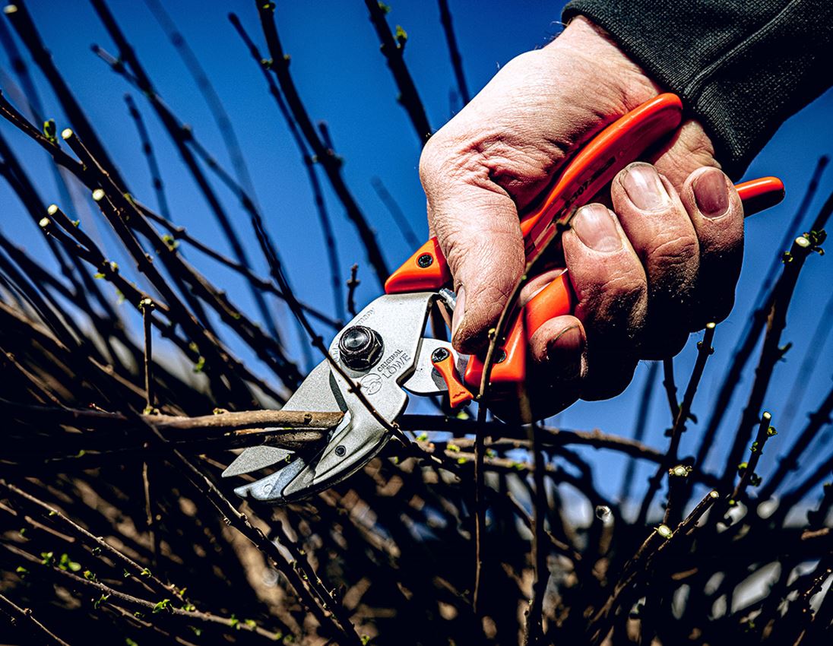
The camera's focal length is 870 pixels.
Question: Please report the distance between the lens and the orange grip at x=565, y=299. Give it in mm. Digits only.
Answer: 291

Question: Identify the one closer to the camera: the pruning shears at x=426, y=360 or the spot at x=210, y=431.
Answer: spot at x=210, y=431

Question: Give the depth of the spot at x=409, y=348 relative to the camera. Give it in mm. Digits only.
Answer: 296

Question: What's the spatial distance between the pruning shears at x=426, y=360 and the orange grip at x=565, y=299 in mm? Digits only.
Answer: 51

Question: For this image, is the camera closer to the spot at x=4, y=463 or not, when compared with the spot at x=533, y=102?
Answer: yes

